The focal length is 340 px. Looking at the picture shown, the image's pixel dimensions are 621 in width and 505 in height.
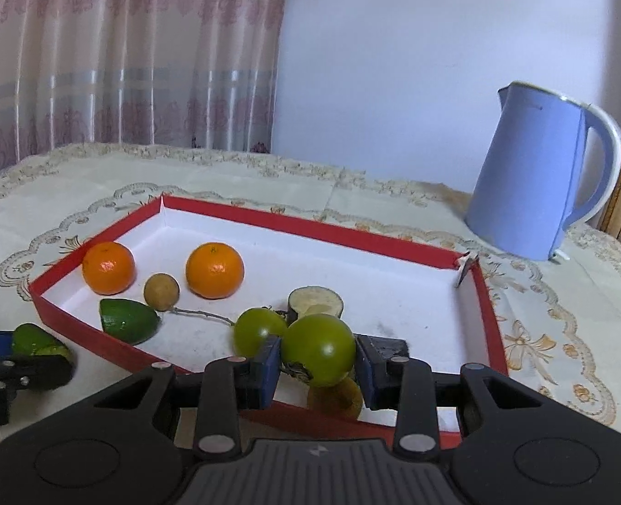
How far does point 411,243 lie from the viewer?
0.984ft

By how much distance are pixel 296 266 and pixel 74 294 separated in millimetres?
195

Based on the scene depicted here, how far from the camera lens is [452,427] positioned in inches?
6.64

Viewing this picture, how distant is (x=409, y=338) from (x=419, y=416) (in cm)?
18.5

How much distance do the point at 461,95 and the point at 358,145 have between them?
406 millimetres

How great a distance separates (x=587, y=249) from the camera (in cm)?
47.1

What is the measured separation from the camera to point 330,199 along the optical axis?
47.4 cm

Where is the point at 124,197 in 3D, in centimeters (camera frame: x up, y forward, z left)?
(7.6, 41.1, 25.1)

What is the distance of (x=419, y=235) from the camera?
1.343ft

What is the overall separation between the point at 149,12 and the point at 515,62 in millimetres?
1088

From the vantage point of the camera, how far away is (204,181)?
1.586 feet

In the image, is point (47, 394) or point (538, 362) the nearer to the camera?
point (47, 394)

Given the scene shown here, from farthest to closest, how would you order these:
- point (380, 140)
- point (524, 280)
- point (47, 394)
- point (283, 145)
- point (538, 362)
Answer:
point (283, 145)
point (380, 140)
point (524, 280)
point (538, 362)
point (47, 394)

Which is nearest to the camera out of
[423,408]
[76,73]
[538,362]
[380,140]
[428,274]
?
[423,408]

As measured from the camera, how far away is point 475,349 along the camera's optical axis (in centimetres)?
22.0

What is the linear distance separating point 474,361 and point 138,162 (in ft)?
1.916

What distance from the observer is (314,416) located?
14.4cm

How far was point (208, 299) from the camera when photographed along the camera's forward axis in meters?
0.251

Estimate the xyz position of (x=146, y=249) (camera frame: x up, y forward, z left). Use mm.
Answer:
(4, 302, 157)

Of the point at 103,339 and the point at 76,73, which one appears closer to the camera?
the point at 103,339

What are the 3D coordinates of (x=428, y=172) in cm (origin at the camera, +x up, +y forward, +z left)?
(26.6, 106.1, -38.8)

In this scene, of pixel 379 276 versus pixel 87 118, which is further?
pixel 87 118

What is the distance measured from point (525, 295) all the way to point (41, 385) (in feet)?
1.379
